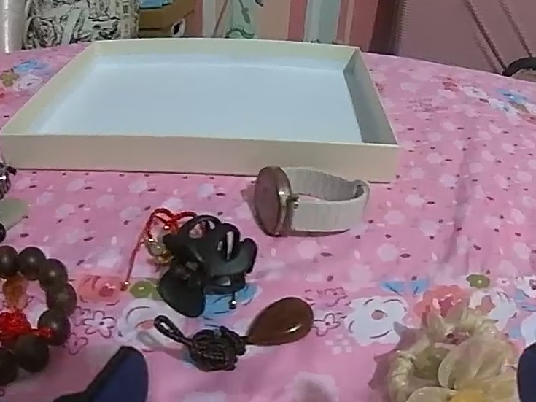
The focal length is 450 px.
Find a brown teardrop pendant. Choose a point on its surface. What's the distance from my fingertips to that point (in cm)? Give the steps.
Where the fingertips would meet: at (333, 338), depth ≈ 12.9 cm
Brown teardrop pendant: at (288, 321), depth ≈ 23.1 cm
Forward = object depth − fingertip depth = 23.1 − 12.9 = 10.2 cm
Right of the fingertips ≈ -2.3 cm
Down from the fingertips ≈ 1.9 cm
Total distance = √(forward² + right² + down²) = √(10.2² + (-2.3)² + 1.9²) = 10.6 cm
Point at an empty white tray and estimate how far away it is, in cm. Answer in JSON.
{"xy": [198, 156], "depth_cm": 32.7}
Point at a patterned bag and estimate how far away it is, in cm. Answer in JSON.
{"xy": [85, 17], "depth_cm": 72.7}
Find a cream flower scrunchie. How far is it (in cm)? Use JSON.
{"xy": [453, 386], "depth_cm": 18.6}
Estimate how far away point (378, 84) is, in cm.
50.5
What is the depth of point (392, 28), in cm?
117.2
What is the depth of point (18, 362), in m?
0.180
